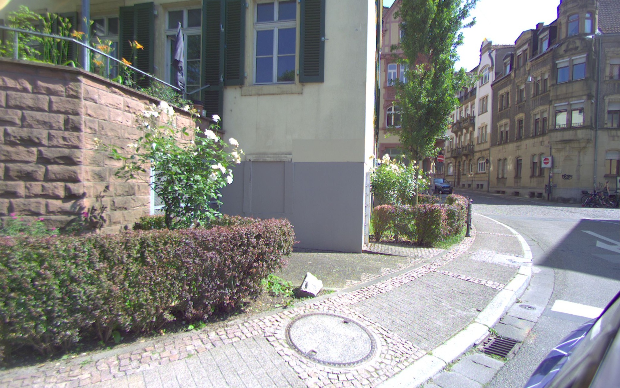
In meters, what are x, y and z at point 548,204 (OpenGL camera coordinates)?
(16.77, -0.93, -22.20)

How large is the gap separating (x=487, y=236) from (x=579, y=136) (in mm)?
22404

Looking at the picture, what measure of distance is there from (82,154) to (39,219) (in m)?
0.93

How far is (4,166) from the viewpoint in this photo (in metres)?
3.36

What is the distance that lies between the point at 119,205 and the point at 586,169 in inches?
1214

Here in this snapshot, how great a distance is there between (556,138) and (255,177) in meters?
27.7

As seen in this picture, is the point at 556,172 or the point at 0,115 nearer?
the point at 0,115

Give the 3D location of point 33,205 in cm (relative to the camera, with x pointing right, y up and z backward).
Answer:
(-292, -15, -344)

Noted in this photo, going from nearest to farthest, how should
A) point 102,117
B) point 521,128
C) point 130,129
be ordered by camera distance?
point 102,117 → point 130,129 → point 521,128

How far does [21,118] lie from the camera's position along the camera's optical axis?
340cm

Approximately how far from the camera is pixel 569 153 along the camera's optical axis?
80.0 feet

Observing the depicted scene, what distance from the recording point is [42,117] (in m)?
3.46

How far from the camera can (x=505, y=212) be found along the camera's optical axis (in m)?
16.4

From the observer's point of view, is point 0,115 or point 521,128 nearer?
point 0,115

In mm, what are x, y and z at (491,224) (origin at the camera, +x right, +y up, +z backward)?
(6363, -1112, -10983)

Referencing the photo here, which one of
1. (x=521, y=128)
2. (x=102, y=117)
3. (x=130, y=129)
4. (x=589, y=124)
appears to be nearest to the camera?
(x=102, y=117)

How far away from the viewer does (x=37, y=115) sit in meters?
3.45

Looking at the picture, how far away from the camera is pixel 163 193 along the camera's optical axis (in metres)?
3.21

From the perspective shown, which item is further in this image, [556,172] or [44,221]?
[556,172]

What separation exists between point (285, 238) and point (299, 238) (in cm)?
29

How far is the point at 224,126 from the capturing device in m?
6.84

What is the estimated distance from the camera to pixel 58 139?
139 inches

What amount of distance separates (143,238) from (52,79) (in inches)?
84.1
